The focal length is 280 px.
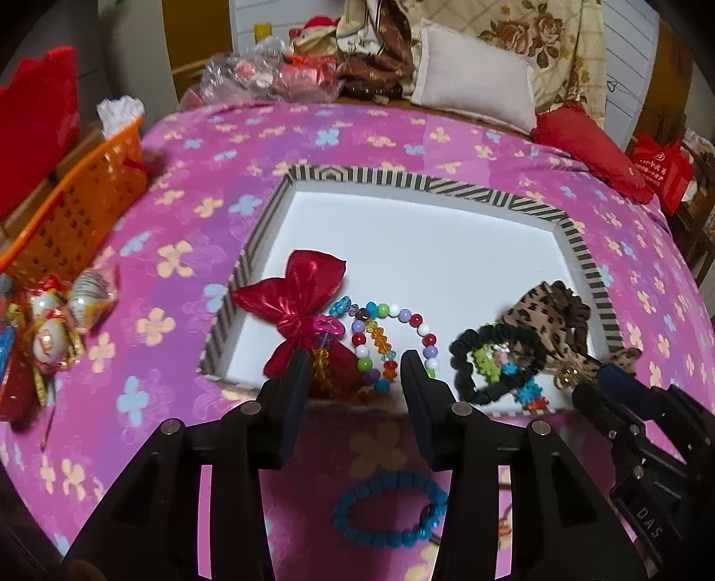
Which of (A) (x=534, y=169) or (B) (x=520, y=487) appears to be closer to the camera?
(B) (x=520, y=487)

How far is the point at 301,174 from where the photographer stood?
0.897 feet

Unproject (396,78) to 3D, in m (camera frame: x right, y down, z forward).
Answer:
(0.118, -0.592, 0.587)

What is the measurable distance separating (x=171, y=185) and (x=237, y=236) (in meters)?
0.20

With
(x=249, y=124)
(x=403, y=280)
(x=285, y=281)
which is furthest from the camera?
(x=249, y=124)

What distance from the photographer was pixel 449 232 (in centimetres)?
26.2

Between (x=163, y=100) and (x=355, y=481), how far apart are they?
1533mm

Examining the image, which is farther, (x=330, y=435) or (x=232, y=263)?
(x=232, y=263)

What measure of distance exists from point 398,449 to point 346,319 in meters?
0.10

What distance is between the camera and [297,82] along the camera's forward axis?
56.8 cm

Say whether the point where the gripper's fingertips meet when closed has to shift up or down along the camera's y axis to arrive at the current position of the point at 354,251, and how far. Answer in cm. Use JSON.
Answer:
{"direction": "up", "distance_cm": 7.1}

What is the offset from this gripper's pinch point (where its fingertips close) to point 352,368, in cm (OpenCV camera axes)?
(-0.1, 1.3, 3.9)

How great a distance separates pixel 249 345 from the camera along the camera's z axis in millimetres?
190

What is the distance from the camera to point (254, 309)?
178mm

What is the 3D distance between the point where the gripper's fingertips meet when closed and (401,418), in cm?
6.7

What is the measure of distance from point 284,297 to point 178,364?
104 millimetres

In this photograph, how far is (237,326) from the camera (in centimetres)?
18.8

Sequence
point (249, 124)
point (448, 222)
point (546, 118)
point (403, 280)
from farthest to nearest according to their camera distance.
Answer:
point (546, 118) > point (249, 124) > point (448, 222) > point (403, 280)

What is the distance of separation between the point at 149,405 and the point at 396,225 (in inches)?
10.78

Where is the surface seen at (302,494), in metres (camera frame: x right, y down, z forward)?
(-0.032, 0.125, 0.135)

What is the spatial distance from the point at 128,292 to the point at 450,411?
297 mm

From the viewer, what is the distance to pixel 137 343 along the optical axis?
0.607 feet

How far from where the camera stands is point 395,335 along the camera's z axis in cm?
19.8

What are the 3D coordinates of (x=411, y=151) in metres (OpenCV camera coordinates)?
(0.088, -0.216, 0.375)

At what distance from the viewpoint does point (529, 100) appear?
0.58 meters

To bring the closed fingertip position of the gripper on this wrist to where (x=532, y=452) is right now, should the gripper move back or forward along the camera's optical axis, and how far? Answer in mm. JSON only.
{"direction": "back", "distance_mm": 77}

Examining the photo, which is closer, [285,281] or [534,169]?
[285,281]
